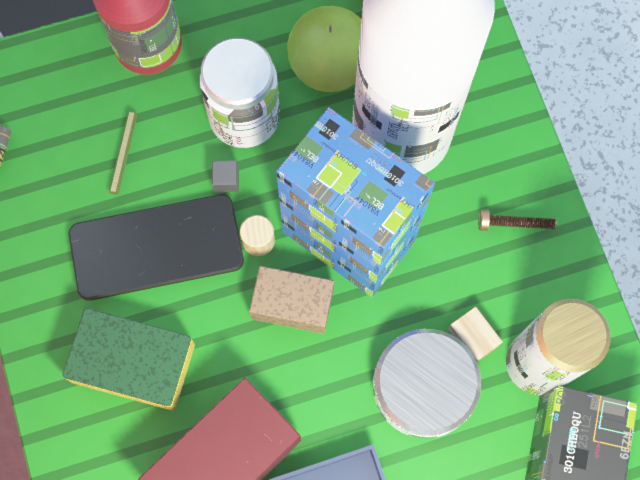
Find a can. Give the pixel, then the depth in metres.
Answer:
[426, 383], 0.849 metres

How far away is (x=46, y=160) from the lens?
0.93 meters

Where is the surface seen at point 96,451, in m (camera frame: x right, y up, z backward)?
(-0.181, -0.171, -0.868)

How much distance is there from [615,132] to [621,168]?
0.06 meters

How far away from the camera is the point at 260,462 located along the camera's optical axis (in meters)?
0.81

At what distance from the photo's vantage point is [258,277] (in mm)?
874

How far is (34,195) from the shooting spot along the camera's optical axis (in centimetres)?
92.5

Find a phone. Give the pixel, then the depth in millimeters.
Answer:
(155,247), 905 millimeters

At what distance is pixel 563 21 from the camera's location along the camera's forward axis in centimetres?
184.4

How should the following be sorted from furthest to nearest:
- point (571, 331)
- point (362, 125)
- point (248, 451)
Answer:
point (362, 125) → point (248, 451) → point (571, 331)

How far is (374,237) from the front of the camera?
0.75 m

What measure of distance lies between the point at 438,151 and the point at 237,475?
30.9 cm

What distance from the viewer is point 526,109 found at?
37.35 inches

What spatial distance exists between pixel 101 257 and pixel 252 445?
212 mm

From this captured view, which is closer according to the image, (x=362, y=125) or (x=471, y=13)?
(x=471, y=13)

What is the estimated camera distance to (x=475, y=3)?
27.15 inches

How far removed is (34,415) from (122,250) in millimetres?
153

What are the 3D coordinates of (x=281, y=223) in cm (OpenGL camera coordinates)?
(-3.3, 1.4, -92.0)

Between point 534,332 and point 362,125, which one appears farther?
point 362,125
